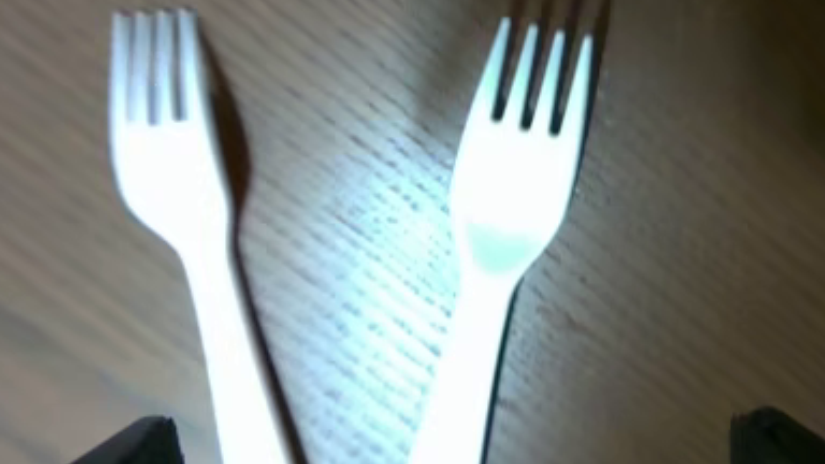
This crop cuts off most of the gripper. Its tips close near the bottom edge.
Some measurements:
- In its own camera frame, must the tool tip rise or drop to point straight at the fork located at (164, 145)?
[A] down
[B] up
- B
- how much further does the gripper need to advance to be level with the fork located at (164, 145)
[A] 7.2 cm
[B] 3.4 cm
[C] 32.8 cm
[D] 15.4 cm
- A
- does the gripper need to shift right to line up with the fork located at (164, 145)
[A] Yes
[B] No
- B
